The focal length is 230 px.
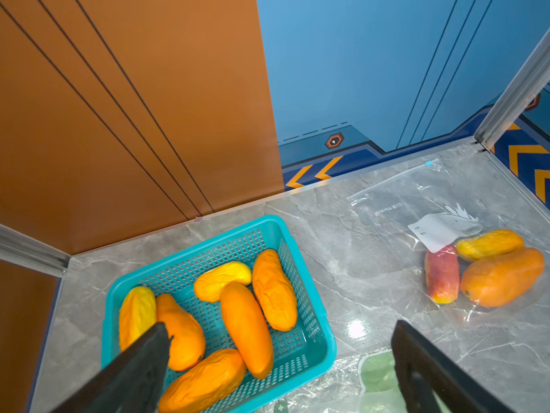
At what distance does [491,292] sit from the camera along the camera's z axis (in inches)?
15.22

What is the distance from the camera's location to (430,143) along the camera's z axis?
2.106 feet

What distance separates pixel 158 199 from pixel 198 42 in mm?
344

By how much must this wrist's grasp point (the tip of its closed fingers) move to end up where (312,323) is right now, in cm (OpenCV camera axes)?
(6.3, 13.8, 30.2)

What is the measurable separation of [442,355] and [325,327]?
1.025ft

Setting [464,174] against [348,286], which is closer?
[348,286]

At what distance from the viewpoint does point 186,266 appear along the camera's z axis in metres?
0.471

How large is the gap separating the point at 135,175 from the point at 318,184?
1.408ft

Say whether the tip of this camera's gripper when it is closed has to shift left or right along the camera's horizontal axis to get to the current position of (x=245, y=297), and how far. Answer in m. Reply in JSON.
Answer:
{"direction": "left", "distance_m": 0.055}

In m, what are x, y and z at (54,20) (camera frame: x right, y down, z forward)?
(-0.253, -0.201, 0.270)

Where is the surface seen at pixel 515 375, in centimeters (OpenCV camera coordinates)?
(40.3, 26.4, 37.8)

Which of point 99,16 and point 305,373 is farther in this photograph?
point 305,373

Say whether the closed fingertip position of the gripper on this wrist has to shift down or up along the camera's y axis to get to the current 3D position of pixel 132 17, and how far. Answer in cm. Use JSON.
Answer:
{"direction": "up", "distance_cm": 26.5}

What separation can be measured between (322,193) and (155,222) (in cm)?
44.0

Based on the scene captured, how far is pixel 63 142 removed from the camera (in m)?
0.387

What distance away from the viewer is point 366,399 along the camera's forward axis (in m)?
0.390

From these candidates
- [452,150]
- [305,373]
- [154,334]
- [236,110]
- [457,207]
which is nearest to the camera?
[154,334]

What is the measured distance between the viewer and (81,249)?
622 millimetres

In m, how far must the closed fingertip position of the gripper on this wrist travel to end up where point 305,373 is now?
0.298

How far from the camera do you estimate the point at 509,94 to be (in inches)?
21.35

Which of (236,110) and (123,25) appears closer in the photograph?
(123,25)

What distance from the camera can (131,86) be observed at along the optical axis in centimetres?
34.5

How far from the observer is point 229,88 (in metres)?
0.383

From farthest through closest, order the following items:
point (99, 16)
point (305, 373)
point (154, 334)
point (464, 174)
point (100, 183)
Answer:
1. point (464, 174)
2. point (100, 183)
3. point (305, 373)
4. point (99, 16)
5. point (154, 334)

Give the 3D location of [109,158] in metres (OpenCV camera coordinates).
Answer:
(-0.302, -0.082, 0.432)

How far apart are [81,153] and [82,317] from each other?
1.145ft

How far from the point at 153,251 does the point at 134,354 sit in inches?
22.55
